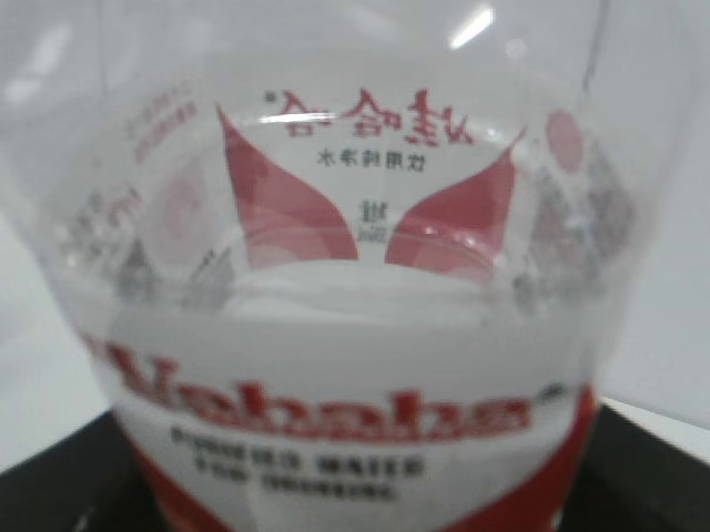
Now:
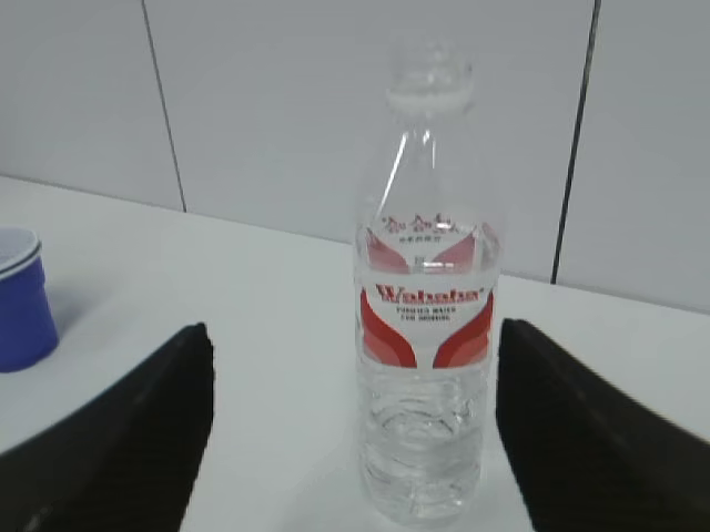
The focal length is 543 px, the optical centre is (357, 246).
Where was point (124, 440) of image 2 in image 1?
on the gripper
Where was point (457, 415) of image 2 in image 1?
out of view
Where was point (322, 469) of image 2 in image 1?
out of view
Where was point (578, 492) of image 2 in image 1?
on the gripper
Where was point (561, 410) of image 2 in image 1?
on the gripper
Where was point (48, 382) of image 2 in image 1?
out of view
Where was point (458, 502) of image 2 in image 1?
out of view
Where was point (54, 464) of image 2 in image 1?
on the gripper
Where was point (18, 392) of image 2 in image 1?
out of view
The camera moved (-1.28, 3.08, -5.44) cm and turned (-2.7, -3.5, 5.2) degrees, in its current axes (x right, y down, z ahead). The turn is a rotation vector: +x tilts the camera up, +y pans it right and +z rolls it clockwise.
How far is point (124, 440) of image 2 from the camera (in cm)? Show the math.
In image 1: it moves with the camera, so can't triangulate
Estimated depth ≈ 7.7 cm
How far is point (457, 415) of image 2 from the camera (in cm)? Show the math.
In image 1: out of view, so can't triangulate
Estimated depth ≈ 23.8 cm
